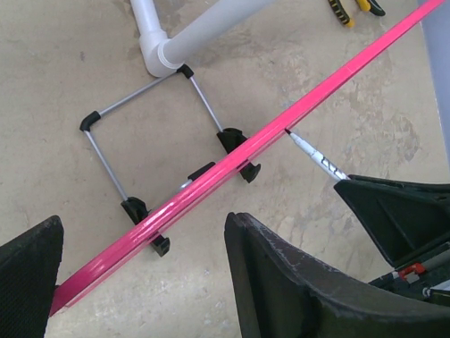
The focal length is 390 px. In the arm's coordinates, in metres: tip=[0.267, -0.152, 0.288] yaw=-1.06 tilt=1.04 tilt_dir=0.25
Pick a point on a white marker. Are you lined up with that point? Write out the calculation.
White marker: pixel (322, 158)
Where the gripper would land if lowered vertically: (147, 218)
Gap right in the picture ≈ 0.225 m
Gap up in the picture ≈ 0.052 m
Picture right, in the arm's axes = (cos(yaw), sin(yaw)) = (cos(-1.06), sin(-1.06)) = (0.489, -0.872)
Picture up, in the arm's axes = (-sin(yaw), cos(yaw)) = (0.872, 0.489)
Move = gap right × picture right + gap up × picture up = 0.225 × (0.489, -0.872) + 0.052 × (0.872, 0.489) = (0.155, -0.171) m
Goal = tip + move = (0.267, -0.152) + (0.155, -0.171) = (0.422, -0.323) m
Distance to move = √(0.155² + (-0.171)²) = 0.231 m
Lined up (within 0.02 m)? 0.231 ≥ 0.02, so no
